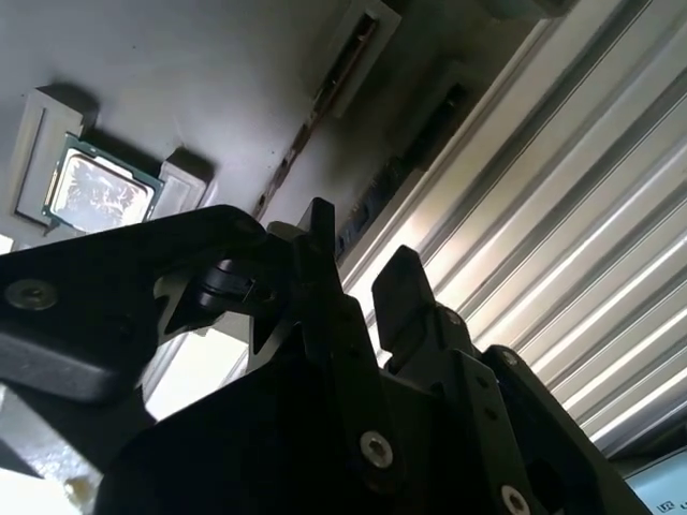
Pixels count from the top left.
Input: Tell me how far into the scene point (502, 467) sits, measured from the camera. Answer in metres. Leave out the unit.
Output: 0.068
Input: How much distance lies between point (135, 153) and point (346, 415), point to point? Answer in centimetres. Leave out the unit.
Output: 14.4
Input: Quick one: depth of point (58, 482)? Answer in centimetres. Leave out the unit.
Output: 6.0
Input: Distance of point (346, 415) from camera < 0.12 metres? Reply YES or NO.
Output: YES
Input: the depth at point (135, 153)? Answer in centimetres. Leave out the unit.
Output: 16.5
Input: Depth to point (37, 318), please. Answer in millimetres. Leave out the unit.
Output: 63
